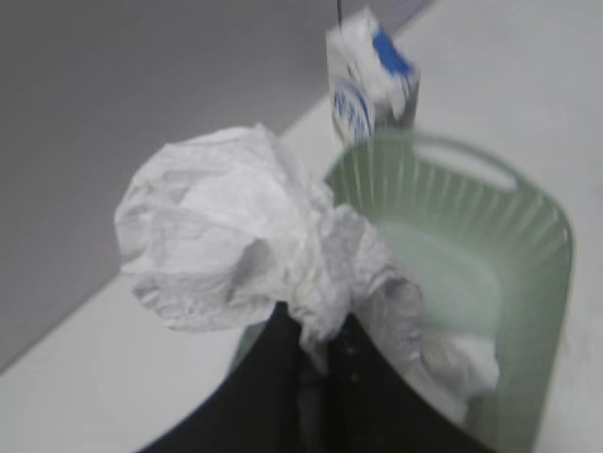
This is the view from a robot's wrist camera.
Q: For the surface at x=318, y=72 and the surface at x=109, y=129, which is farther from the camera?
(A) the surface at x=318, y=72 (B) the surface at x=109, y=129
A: A
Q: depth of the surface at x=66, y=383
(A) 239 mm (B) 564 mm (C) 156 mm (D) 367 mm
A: D
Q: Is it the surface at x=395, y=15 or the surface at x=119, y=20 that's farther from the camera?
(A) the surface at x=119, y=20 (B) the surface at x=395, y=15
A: B
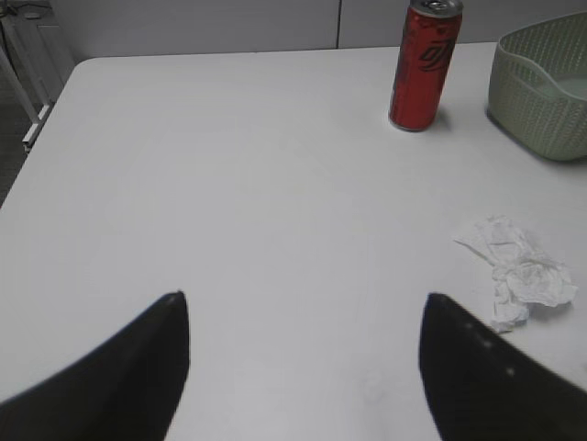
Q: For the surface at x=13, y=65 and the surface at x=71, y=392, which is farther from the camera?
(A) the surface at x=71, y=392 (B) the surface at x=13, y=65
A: B
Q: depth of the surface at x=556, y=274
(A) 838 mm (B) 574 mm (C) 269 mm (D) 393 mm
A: D
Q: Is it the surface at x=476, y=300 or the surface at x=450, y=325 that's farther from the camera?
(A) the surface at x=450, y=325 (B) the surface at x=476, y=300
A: B
